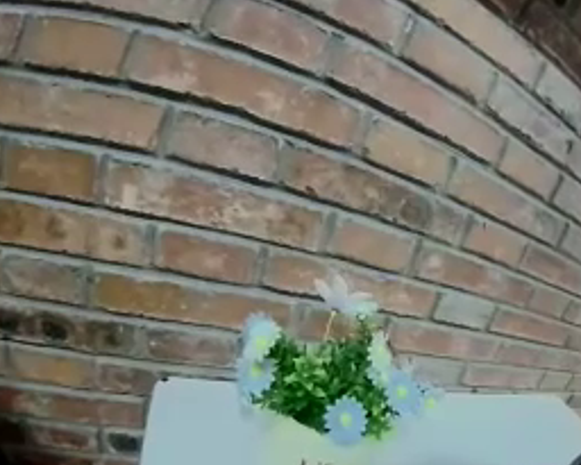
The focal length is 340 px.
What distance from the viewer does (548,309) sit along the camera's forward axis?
48.7 cm

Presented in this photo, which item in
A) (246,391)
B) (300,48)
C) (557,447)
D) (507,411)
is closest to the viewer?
(246,391)

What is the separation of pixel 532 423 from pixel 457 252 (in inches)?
15.25

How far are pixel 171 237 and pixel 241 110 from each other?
14.7 cm

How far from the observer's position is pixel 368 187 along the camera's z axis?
0.403 meters

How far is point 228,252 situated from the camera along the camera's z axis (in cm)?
40.9

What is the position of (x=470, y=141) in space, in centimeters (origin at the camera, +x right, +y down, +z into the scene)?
(21.1, -12.4, 39.6)

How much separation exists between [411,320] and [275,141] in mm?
295

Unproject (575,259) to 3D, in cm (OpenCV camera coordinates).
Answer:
(48.1, 2.0, 46.2)

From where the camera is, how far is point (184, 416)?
1.224 ft

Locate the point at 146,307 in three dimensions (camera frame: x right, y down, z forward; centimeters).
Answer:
(-16.9, 7.8, 41.4)

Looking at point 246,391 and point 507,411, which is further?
point 507,411

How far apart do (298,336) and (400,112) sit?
11.80 inches

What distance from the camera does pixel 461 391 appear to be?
1.695 feet

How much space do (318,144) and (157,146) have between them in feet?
0.528

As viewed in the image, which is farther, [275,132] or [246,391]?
[275,132]

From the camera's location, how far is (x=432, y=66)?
0.370 metres

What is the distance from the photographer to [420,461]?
34.7 cm

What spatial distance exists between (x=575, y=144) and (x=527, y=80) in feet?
0.436

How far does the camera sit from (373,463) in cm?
33.9

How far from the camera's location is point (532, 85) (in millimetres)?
378

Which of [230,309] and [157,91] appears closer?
[157,91]

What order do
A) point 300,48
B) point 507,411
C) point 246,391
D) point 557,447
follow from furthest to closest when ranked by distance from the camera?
point 507,411, point 557,447, point 300,48, point 246,391
